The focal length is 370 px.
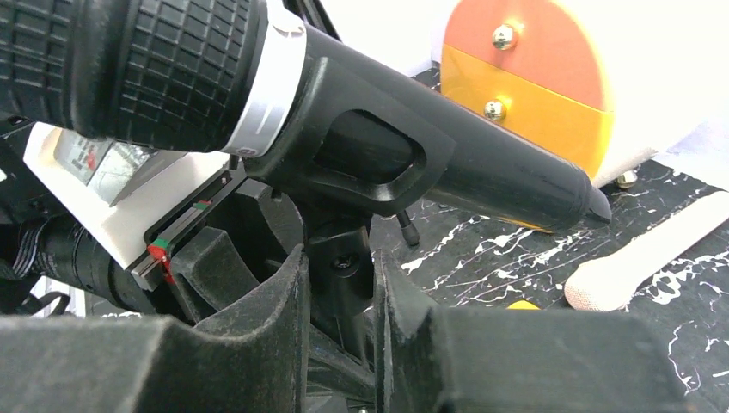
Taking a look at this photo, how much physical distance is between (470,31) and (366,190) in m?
0.352

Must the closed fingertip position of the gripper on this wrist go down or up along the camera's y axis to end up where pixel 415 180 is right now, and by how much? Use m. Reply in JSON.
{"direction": "up", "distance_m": 0.026}

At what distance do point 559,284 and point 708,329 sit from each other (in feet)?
0.402

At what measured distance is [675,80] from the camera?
12.20 inches

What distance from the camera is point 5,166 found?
14.4cm

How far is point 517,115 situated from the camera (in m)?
0.374

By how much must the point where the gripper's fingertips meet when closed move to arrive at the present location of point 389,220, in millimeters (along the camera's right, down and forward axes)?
(39, -4, 337)

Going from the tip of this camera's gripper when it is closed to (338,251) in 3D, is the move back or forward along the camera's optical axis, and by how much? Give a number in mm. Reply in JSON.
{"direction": "back", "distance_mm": 23}

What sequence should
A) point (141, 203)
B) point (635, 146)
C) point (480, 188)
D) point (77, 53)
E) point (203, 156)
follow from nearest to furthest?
point (77, 53) < point (480, 188) < point (141, 203) < point (203, 156) < point (635, 146)

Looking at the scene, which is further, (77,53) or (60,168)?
(60,168)

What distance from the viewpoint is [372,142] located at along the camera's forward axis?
0.318ft

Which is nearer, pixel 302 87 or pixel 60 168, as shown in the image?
pixel 302 87

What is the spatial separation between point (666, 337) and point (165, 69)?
427 mm

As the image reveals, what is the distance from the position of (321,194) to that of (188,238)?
0.065m

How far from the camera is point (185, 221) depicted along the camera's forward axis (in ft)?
0.471

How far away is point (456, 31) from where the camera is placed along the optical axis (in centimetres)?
40.7

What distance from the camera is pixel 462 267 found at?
1.368 feet

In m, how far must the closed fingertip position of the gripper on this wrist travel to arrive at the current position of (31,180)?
0.131

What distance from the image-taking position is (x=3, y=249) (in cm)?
18.4

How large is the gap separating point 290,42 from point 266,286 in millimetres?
62

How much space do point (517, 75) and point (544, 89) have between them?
0.107 ft

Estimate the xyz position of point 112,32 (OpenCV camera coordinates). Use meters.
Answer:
(-0.048, -0.034, 0.071)

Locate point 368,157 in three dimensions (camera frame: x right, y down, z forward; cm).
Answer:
(0.1, -1.4, 9.9)

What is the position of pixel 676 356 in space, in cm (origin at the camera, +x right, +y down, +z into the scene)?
(26.9, 12.6, 31.8)

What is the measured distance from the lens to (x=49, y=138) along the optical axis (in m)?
0.131

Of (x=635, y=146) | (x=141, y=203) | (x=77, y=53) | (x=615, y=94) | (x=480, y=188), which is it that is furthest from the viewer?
(x=635, y=146)
